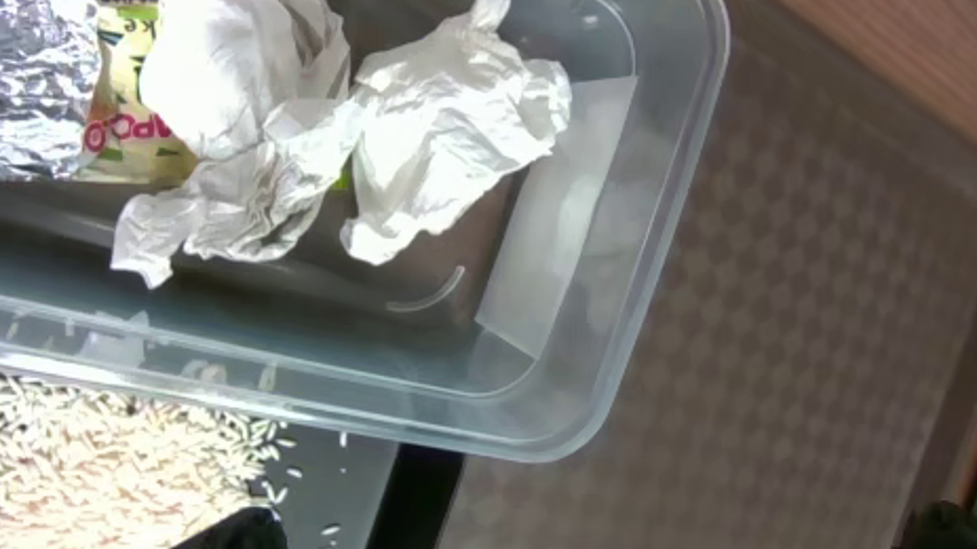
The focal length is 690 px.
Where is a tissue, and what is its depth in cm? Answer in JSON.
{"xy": [463, 104], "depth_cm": 18.5}
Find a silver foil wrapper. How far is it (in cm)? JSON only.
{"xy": [3, 5], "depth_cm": 17.2}
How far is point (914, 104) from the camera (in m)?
0.347
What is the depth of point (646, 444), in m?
0.306
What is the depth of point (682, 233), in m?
0.297
